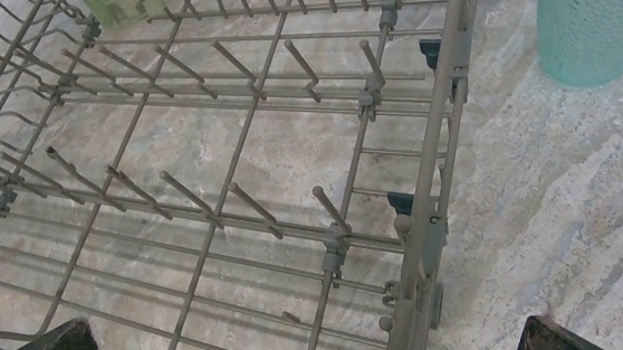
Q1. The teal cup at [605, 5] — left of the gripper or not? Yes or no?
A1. no

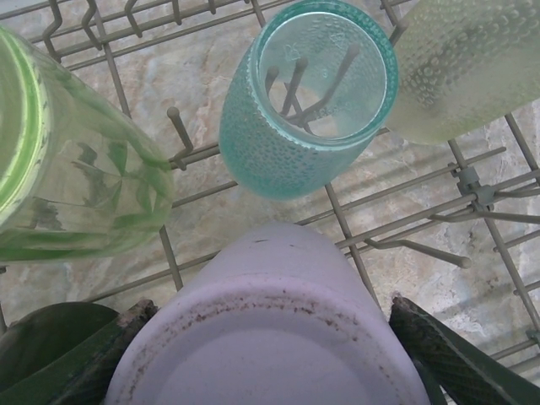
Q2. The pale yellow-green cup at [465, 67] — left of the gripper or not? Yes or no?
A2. no

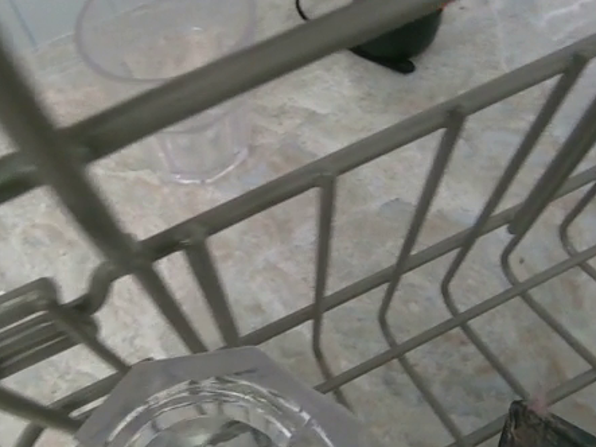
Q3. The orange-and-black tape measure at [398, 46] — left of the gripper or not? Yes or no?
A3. no

